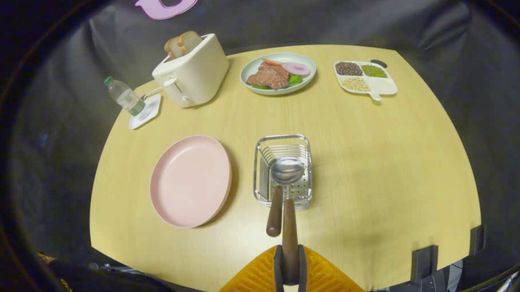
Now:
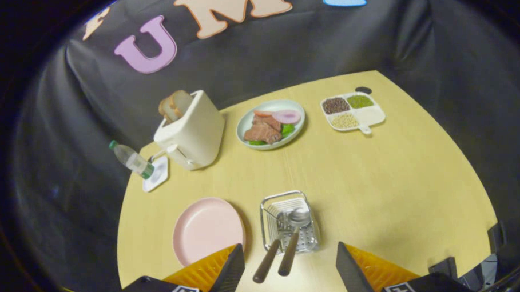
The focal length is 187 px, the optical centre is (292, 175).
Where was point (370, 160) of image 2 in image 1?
[374, 126]
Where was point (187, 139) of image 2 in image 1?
[187, 74]
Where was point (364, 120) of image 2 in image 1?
[375, 88]
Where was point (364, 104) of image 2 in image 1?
[378, 75]
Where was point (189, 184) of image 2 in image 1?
[179, 121]
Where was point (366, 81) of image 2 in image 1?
[384, 57]
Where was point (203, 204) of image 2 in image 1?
[192, 141]
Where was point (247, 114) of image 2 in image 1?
[255, 60]
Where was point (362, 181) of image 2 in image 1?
[362, 143]
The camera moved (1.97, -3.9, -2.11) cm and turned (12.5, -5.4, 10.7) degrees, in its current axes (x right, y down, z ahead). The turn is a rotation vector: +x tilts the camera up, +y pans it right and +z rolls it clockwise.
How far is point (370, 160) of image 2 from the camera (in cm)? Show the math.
Match in image 1: (374, 126)
Lens distortion: too large to triangulate
Depth ~ 39.0 cm
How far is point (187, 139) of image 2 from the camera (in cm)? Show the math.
Match in image 1: (187, 74)
Lens distortion: too large to triangulate
Depth ~ 39.9 cm
